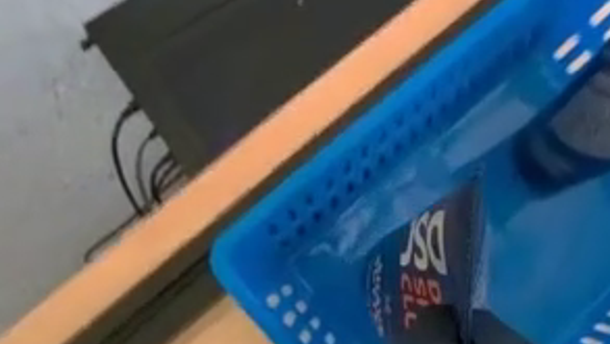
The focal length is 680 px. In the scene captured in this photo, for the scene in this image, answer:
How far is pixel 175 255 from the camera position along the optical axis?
0.735ft

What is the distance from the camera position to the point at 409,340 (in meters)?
0.09

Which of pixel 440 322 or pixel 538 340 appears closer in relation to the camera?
pixel 440 322

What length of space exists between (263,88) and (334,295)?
0.39 metres

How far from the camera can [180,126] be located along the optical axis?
23.58 inches

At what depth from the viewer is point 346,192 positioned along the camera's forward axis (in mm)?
223

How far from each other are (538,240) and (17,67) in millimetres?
1016

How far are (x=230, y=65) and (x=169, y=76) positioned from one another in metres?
0.05

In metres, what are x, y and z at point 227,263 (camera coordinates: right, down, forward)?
(-0.019, 0.024, 0.178)

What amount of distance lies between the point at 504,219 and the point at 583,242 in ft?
0.10

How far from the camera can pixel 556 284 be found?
0.761 ft

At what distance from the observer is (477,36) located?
0.619ft

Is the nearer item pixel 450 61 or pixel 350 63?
pixel 450 61

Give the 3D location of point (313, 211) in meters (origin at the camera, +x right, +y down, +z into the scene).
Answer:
(0.003, 0.013, 0.212)

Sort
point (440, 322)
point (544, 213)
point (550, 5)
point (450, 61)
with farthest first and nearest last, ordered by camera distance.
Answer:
point (544, 213) → point (550, 5) → point (450, 61) → point (440, 322)

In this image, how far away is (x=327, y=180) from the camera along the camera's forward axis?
19.6 centimetres

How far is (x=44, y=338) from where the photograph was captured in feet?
0.73

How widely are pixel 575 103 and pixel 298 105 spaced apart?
102mm

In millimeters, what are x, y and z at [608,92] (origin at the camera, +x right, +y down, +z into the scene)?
(74, -19, 158)

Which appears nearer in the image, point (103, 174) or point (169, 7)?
point (169, 7)

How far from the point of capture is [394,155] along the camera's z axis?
22.7 centimetres

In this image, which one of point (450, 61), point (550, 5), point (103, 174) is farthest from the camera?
point (103, 174)
